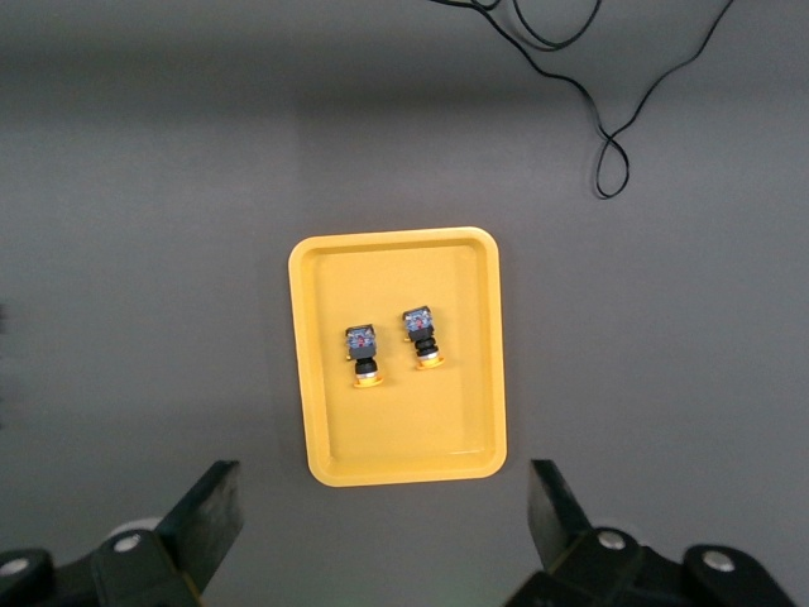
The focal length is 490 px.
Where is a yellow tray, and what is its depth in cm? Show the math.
Location: (431, 424)
Edges: (392, 233), (407, 480)
Span in pixels = sqrt((407 - 392)**2 + (480 - 233)**2) = 247 px
Physical span ~ 33.3 cm
Depth = focal length * physical span / span in pixels = 490 * 33.3 / 247 = 66.1 cm
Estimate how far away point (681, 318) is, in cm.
65.7
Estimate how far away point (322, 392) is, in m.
0.667
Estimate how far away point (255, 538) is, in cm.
70.1
